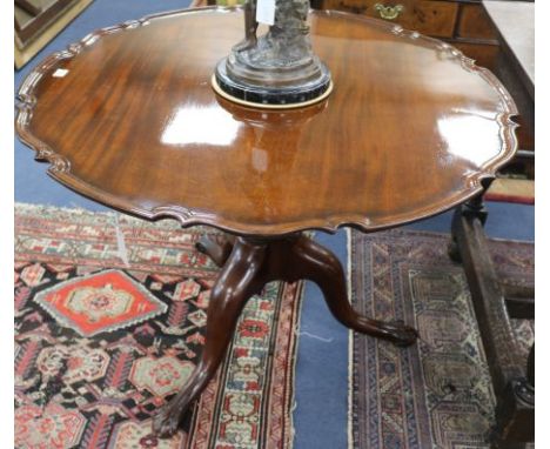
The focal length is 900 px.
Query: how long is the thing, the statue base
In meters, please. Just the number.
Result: 0.22
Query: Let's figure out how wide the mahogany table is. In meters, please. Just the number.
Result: 0.89
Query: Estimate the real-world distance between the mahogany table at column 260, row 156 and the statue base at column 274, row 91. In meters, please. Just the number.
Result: 0.17
